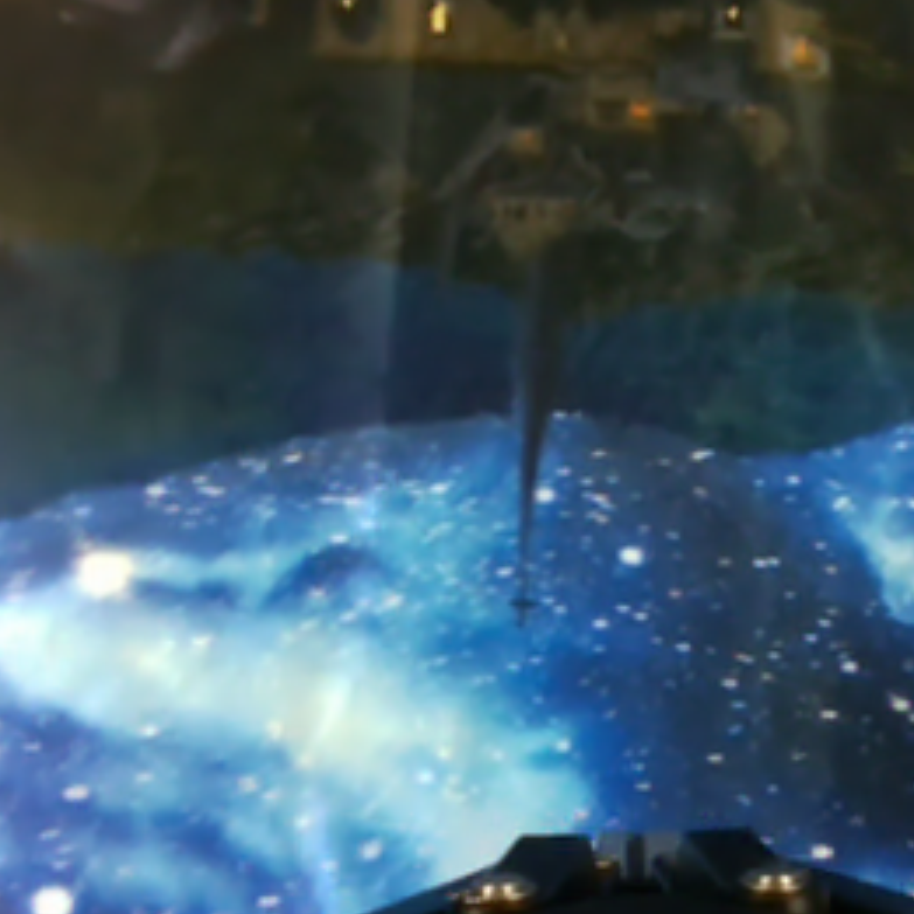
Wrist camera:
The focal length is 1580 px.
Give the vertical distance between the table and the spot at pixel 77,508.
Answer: 0.0 centimetres
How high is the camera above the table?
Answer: 34.8 centimetres
